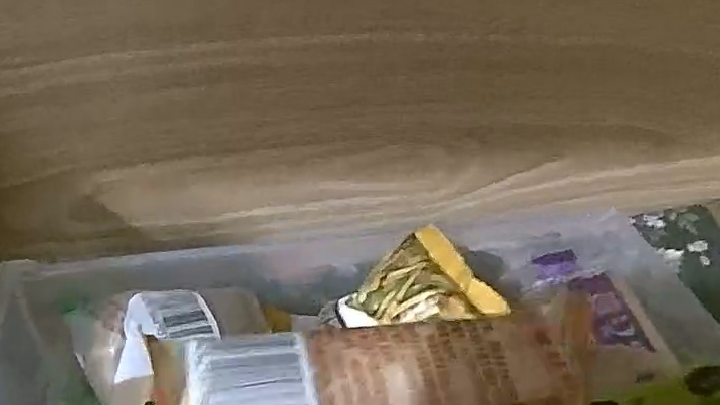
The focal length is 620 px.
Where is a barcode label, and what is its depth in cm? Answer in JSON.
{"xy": [251, 387], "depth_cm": 9.6}
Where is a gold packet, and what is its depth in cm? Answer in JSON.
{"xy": [424, 282], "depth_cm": 20.3}
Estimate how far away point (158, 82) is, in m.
0.24
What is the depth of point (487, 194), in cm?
33.5
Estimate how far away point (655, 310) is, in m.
0.23
